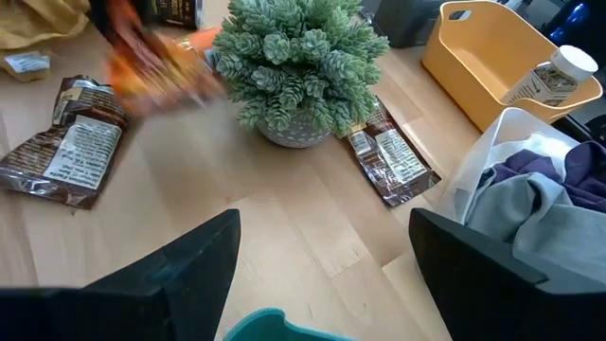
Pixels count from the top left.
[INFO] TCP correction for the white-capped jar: Right 27.9 cm, up 3.1 cm
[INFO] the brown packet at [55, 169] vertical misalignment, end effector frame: Down 3.2 cm
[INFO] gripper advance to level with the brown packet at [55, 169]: 14.3 cm
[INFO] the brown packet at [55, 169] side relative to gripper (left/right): Left
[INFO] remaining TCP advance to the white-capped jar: 27.1 cm
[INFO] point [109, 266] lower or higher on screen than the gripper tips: Lower
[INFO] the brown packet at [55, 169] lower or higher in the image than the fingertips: Higher
